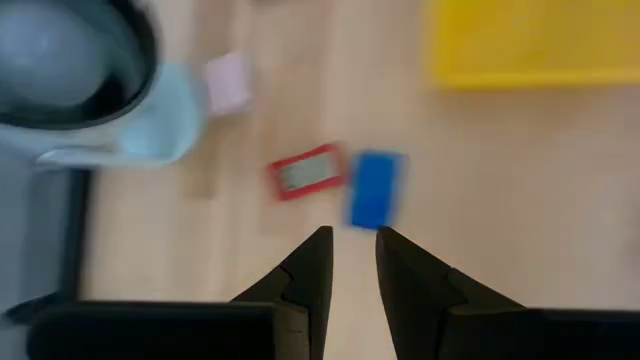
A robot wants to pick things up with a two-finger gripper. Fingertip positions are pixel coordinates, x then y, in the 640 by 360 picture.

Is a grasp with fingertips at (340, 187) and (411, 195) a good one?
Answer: Yes

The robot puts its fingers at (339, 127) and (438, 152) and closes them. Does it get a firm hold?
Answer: No

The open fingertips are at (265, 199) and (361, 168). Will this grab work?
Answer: No

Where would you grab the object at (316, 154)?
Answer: [[286, 137], [319, 215]]

